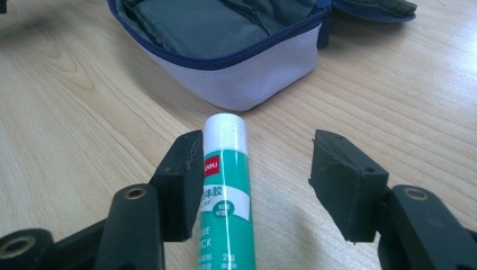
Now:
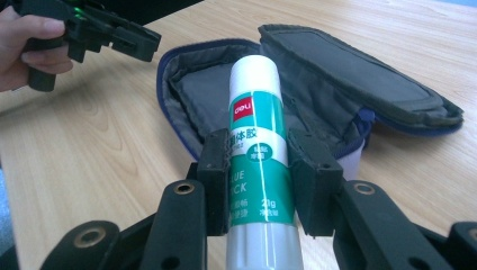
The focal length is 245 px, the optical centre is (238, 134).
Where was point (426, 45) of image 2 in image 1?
out of view
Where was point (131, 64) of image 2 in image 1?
[84, 0]
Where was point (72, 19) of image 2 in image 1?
out of view
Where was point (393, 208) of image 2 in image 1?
on the gripper
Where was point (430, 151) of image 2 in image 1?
[386, 44]
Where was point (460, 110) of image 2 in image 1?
[414, 5]
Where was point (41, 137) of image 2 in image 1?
out of view
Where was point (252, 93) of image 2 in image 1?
moved
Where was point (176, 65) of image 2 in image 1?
out of view
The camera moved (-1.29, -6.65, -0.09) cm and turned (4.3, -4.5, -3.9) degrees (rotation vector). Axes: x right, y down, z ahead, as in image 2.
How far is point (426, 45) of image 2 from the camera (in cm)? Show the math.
In image 1: out of view, so can't triangulate
Estimated depth: about 30.8 cm
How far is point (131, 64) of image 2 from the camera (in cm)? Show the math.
In image 1: (84, 0)
Lens distortion: small
Corrected for the turn = (84, 0) rotated by (-4.3, 4.5, 3.9) degrees = (123, 19)
Parallax in y = 19 - 64 = -45 px
Pixels from centre = 19 - 134 = -115 px
Depth = (focal length * move down - pixels from centre * move ahead) / parallax = (245 * (-6.65) - (-115) * (-0.09)) / (-45) = (-1629.25 - 10.35) / (-45) = -1639.6 / (-45) = 36.4 cm
